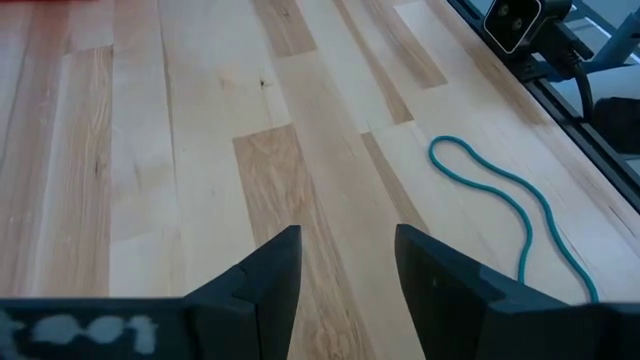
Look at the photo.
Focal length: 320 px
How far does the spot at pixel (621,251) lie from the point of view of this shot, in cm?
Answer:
Around 18.9 cm.
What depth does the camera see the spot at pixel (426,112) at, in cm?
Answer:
I'd estimate 24.6 cm.
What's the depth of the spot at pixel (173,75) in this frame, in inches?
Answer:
Looks like 10.8 in.
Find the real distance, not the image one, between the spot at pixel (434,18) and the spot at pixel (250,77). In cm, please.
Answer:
That's roughly 18.2 cm.
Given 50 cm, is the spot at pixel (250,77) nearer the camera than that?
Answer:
Yes
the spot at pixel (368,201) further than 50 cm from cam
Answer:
No
